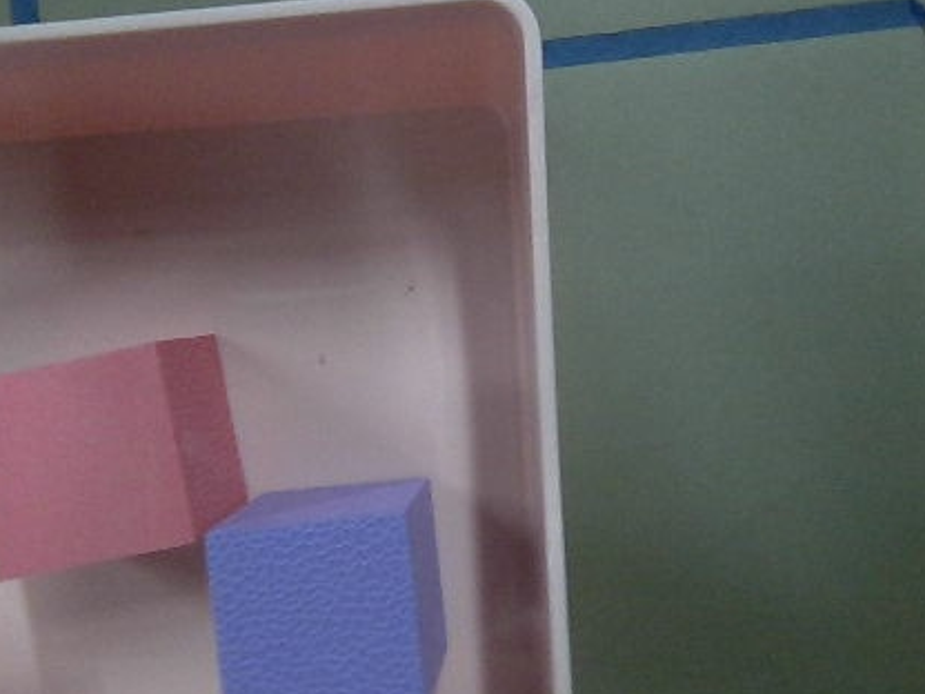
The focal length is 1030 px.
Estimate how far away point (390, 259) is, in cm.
36.0
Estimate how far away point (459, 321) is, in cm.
36.0
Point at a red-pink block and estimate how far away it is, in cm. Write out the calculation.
Position in the image: (103, 454)
Edge pixels: (85, 358), (125, 554)
Apparent size = sqrt((125 - 85)^2 + (554 - 358)^2) = 200 px
Physical size ≈ 5.9 cm
Distance from the camera = focal length * physical size / apparent size = 1030 * 5.9 / 200 = 30.4 cm
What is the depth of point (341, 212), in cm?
36.1
